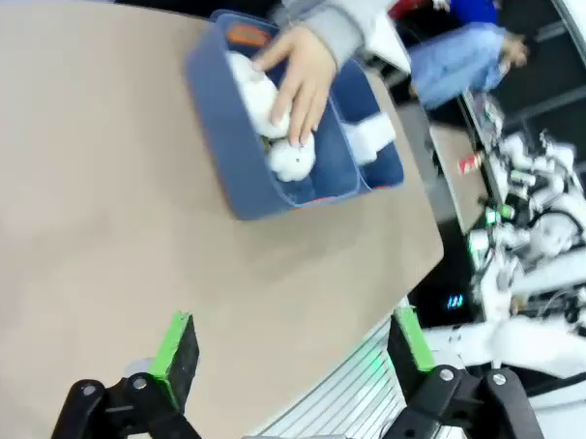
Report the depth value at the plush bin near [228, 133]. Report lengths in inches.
16.3 in
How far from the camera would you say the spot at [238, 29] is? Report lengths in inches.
17.7 in
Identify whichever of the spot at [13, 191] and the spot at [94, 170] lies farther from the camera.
The spot at [94, 170]
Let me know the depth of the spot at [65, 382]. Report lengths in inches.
9.7 in
